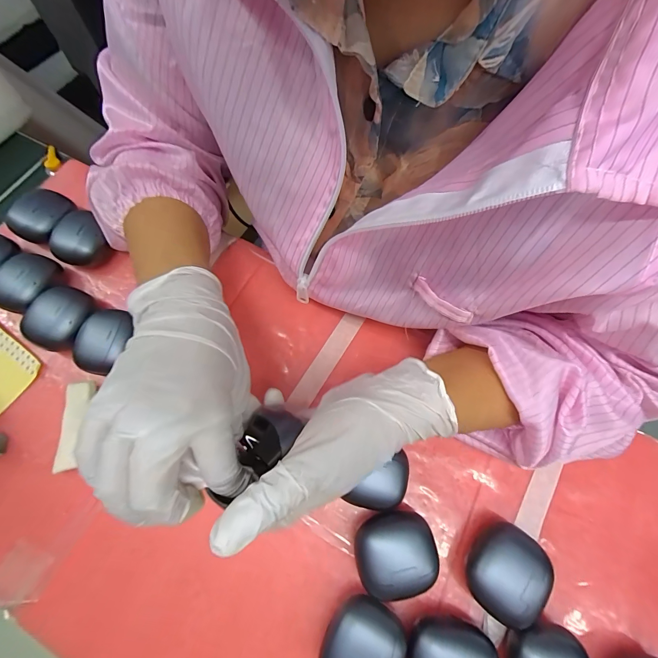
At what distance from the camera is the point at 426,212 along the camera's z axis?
5.77 inches

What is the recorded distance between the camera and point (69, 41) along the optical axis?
100.9 centimetres

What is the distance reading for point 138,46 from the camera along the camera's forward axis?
0.21m

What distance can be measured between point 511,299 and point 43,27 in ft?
5.00

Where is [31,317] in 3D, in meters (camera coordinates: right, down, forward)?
(-0.256, -0.010, 0.264)

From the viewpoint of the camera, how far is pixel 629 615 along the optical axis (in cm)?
22.5

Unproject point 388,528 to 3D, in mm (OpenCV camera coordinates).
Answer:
(42, 141, 219)

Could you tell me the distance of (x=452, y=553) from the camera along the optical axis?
235 millimetres

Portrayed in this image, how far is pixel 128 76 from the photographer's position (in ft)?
0.77

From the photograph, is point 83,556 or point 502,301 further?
point 83,556

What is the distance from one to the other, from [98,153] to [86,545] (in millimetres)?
316

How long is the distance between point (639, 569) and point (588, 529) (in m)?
0.05

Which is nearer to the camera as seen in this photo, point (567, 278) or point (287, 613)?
point (567, 278)

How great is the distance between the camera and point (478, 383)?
208 millimetres

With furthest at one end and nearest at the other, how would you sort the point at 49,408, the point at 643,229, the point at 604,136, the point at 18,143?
1. the point at 18,143
2. the point at 49,408
3. the point at 643,229
4. the point at 604,136

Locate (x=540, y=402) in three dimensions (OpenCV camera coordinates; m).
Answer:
(0.128, 0.044, 0.186)

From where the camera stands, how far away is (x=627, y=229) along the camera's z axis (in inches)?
5.09

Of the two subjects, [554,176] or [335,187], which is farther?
[335,187]

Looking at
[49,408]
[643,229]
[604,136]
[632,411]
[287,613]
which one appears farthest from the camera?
[49,408]

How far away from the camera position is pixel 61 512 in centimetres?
23.9

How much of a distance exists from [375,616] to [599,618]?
17.1 cm

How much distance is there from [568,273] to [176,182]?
0.27 meters

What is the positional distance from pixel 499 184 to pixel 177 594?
1.062ft
